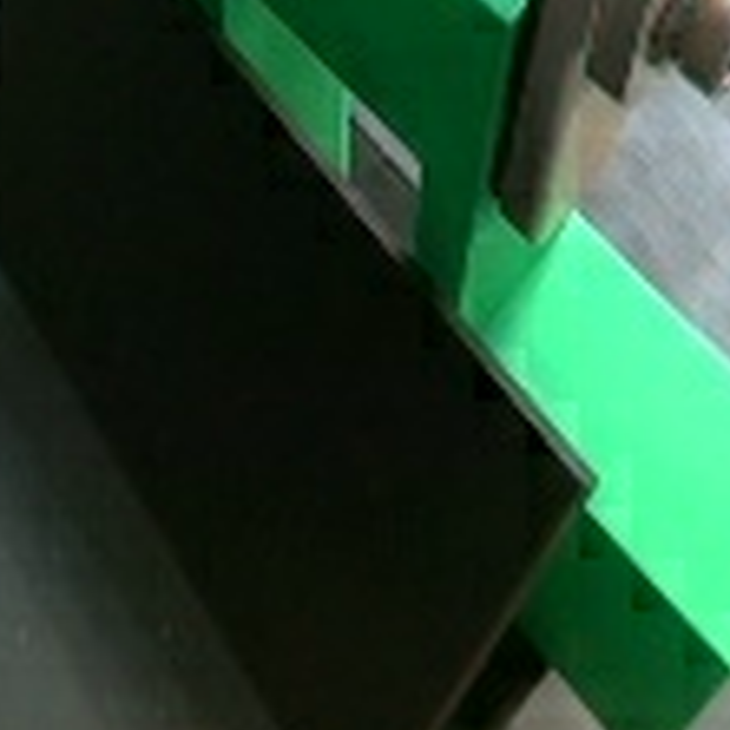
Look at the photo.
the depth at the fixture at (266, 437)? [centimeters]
14.9 centimeters
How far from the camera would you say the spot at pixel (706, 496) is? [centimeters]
15.6 centimeters
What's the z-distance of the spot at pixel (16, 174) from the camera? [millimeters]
174 millimeters
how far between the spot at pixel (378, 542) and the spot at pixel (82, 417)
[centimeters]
5.3 centimeters
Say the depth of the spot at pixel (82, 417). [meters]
0.163 meters
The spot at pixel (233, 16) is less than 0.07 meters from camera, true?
no
